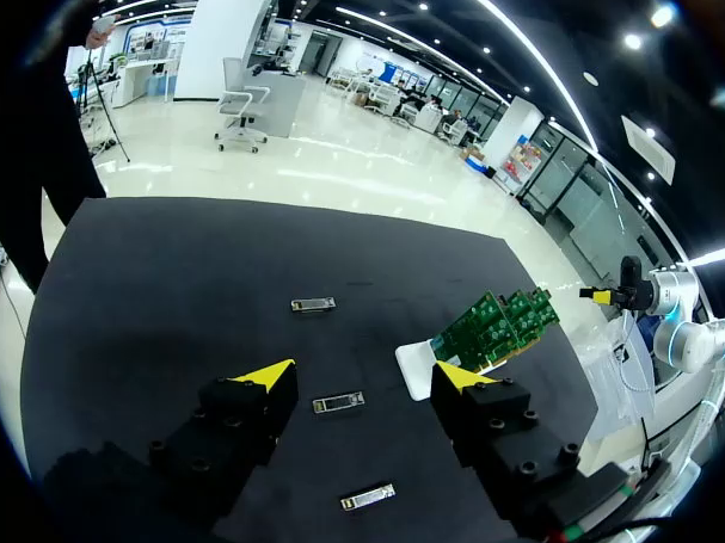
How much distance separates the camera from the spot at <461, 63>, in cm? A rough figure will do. It's 400 cm away.
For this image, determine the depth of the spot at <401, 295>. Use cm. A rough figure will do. It's roughly 41 cm from the lens.
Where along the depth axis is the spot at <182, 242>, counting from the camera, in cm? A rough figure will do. About 30 cm.
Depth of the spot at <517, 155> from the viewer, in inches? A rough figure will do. 189 in.
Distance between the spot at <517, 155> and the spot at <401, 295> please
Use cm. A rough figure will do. Around 641 cm.
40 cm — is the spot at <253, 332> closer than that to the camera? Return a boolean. true
